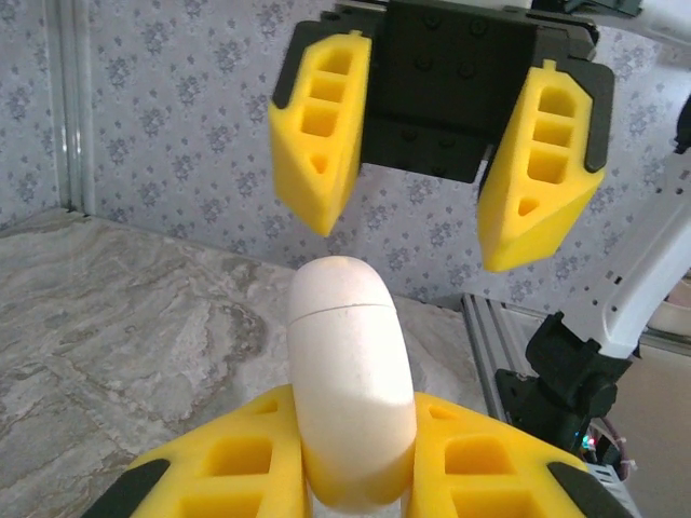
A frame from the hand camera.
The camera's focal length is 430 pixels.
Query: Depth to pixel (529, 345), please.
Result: 47.2 centimeters
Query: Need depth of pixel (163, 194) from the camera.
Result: 76.0 centimeters
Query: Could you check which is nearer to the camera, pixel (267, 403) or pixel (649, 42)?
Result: Pixel (267, 403)
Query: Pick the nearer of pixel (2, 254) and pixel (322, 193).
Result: Pixel (322, 193)
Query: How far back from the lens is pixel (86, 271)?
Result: 56.8 centimeters
